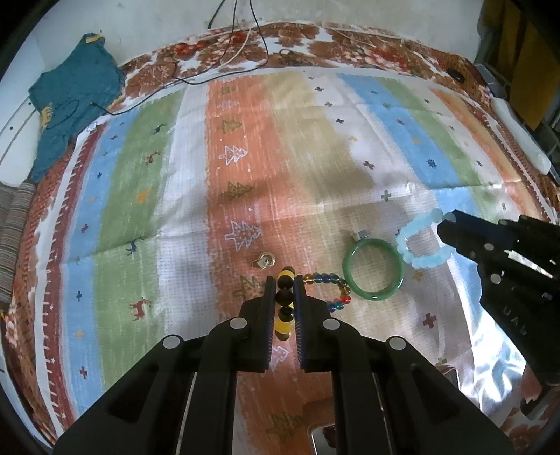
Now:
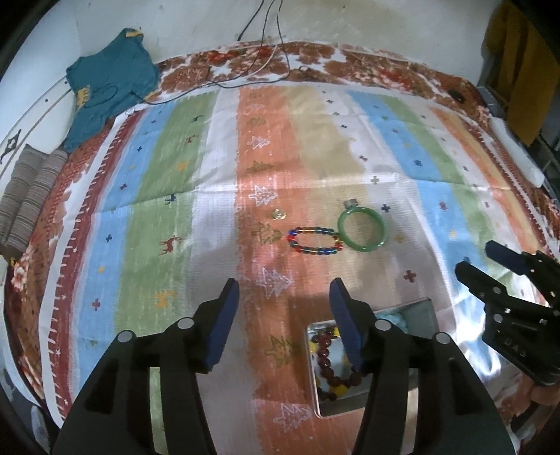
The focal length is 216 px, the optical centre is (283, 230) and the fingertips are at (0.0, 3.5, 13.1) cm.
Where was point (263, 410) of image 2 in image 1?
out of view
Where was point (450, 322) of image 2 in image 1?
[469, 364]
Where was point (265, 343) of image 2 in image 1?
[265, 423]
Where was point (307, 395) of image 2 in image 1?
out of view
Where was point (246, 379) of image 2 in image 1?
out of view
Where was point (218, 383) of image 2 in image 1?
out of view
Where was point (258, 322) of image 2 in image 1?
[255, 403]
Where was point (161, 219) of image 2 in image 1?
[126, 275]
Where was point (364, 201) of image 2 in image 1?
[375, 229]
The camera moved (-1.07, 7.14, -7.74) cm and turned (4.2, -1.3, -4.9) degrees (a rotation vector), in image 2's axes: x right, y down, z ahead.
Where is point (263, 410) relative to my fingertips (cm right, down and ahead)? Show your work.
In image 1: out of view, so can't triangulate
Depth ~ 16.7 cm
Right of the camera ~ -2.2 cm
Down from the camera ~ 18.9 cm
Offset = (right, down, depth) - fingertips = (-2.2, 18.9, 16.7) - (0.0, 3.5, 13.1) = (-2.2, 15.4, 3.6) cm
Between the fingers? no
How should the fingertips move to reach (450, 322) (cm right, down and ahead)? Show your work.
In image 1: (469, 364)
Lens distortion: too large to triangulate
Depth ~ 21.1 cm
Right of the camera ~ 23.1 cm
Down from the camera ~ 12.7 cm
Offset = (right, down, depth) - fingertips = (23.1, 12.7, 21.1) - (0.0, 3.5, 13.1) = (23.1, 9.2, 8.0) cm
Between the fingers? no
